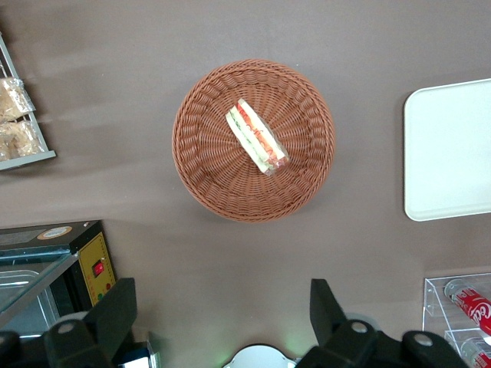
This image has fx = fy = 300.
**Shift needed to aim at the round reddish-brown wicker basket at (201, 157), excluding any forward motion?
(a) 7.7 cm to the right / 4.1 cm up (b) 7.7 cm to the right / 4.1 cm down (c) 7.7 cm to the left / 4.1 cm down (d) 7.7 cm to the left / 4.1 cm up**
(d)

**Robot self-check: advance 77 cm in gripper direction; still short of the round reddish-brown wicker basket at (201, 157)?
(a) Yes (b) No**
(b)

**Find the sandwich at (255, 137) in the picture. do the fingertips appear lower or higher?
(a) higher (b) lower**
(b)

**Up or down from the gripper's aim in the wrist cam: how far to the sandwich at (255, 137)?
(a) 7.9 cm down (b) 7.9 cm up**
(b)

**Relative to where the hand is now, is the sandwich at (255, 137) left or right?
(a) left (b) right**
(b)

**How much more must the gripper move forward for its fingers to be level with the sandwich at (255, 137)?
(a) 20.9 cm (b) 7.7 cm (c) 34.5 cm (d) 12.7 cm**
(c)

